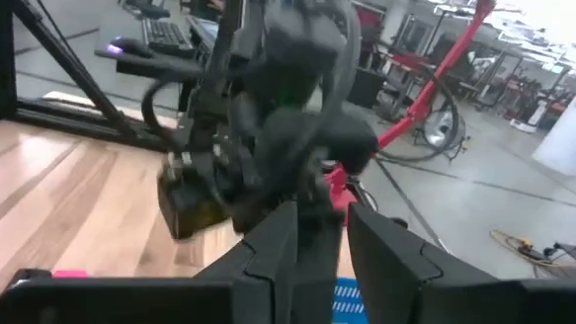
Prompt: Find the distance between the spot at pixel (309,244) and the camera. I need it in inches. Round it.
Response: 8in

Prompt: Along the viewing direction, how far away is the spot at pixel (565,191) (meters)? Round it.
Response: 4.30m

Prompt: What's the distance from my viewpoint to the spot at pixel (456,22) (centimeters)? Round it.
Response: 415cm

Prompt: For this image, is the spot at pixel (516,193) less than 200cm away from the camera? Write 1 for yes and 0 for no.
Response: 0

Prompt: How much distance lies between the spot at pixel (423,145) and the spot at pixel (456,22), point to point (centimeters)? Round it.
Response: 169cm

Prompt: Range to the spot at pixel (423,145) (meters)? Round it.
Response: 4.60m

